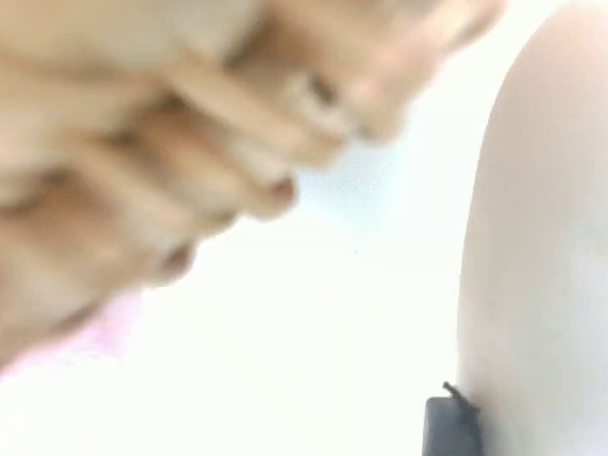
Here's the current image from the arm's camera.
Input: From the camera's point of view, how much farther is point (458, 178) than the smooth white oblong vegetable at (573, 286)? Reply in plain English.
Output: My estimate is 5.8 centimetres.
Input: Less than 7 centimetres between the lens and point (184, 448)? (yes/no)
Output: No
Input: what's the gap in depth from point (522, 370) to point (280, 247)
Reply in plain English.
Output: Estimated 5.5 centimetres.
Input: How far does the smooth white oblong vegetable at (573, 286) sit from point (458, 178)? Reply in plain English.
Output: 6.1 centimetres
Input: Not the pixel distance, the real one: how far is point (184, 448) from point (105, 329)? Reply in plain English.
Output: The distance is about 3.4 centimetres.
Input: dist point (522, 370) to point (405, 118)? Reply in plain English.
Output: About 6.6 centimetres, straight-line.
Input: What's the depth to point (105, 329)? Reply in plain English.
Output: It's about 16.6 centimetres away.
